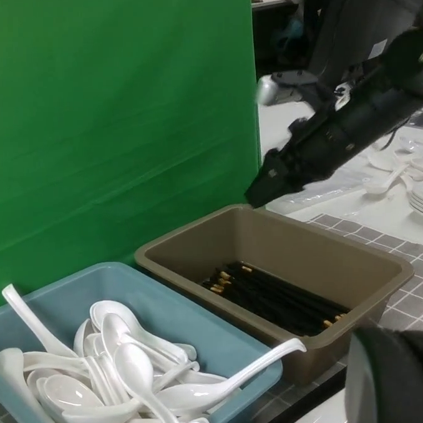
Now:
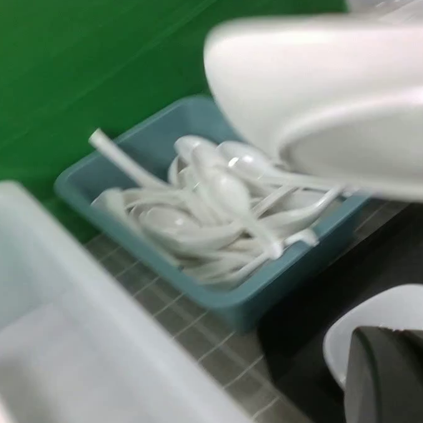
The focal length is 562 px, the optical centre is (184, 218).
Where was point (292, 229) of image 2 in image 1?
[192, 415]
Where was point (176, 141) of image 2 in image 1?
[93, 304]
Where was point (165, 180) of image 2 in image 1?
[70, 345]
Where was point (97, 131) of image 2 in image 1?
[9, 286]
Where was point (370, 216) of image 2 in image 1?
[265, 405]
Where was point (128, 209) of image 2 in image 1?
[25, 373]
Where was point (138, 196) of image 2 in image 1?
[39, 359]
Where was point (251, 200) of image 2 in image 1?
[154, 375]
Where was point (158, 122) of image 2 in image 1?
[73, 284]
